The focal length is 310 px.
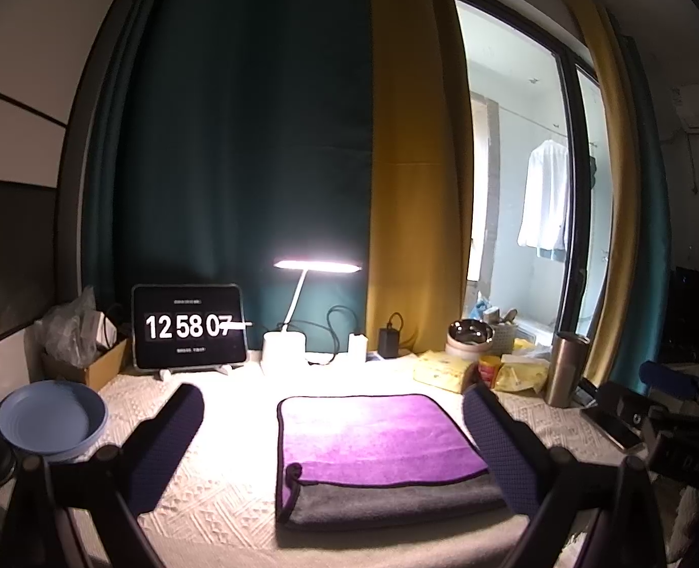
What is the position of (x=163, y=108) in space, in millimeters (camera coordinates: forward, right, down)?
(519, -401, -398)

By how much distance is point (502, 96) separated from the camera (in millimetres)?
2130

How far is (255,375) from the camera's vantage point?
60.8cm

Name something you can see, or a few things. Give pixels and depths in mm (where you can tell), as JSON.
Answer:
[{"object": "towel", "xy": [373, 439], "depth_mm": 427}, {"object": "blue bowl", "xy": [53, 419]}, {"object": "tablet clock", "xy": [190, 327], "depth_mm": 579}, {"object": "lit desk lamp", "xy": [317, 266], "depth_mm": 559}]

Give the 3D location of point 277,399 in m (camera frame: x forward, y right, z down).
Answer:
(0.518, -0.128, 0.207)

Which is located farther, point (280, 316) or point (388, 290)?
point (388, 290)

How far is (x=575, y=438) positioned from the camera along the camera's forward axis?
39.7cm

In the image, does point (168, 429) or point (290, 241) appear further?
point (290, 241)

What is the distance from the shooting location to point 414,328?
77.6 centimetres

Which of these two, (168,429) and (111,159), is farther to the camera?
(111,159)

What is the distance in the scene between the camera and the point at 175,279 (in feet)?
2.027

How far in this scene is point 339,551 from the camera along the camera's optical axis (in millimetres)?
222

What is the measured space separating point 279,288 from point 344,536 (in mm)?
537

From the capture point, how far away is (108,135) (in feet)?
1.496

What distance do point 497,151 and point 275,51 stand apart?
91.18 inches

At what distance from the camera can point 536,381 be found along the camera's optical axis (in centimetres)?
55.0

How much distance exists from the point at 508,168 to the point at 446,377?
236.5cm

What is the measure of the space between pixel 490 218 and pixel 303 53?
2.219m
